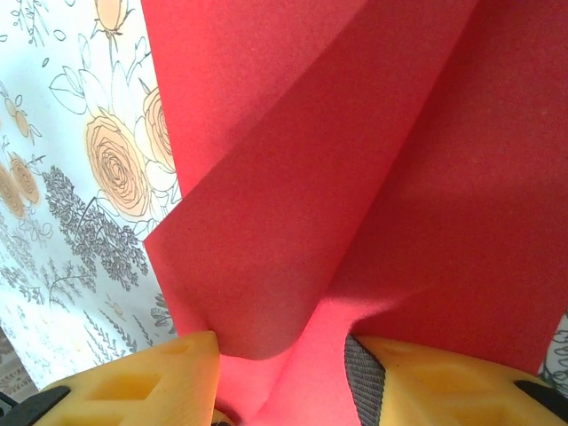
(1) Give me the depth of the point at <311, 248>. (in millimetres)
Solution: Estimated at 78 millimeters.
(2) How far back from the lens is the point at <64, 390> in millimetres?
Solution: Around 62 millimeters.
(3) Tell me which of the point at <490, 222> and the point at <27, 192> sits nearer to the lens.
Solution: Closer: the point at <490, 222>
(4) Looking at this photo, would you say the point at <361, 404> is nearer to the camera than the point at <62, 82>? (Y/N)
Solution: Y
(5) Is the camera more than 40 millimeters away from the point at <196, 241>? (Y/N)
Solution: Y
(6) Taking depth into account, what's the distance between the point at <490, 222> and the point at <196, 241> in millimetres?
Solution: Around 63 millimeters, point to point.
